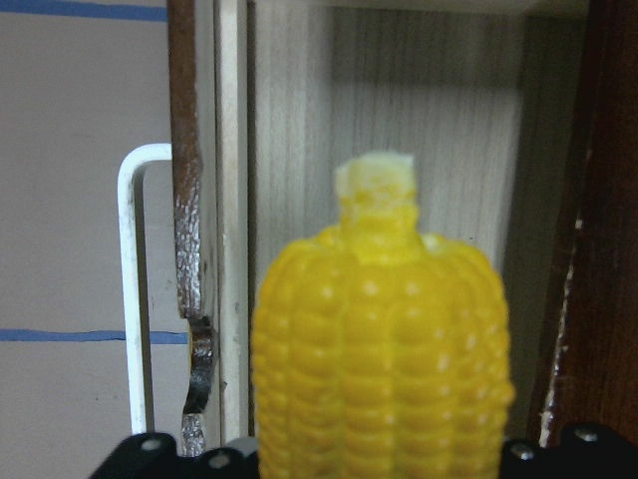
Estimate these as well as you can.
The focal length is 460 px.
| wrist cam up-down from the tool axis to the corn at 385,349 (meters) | up 0.046 |
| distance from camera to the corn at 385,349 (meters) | 0.084 |
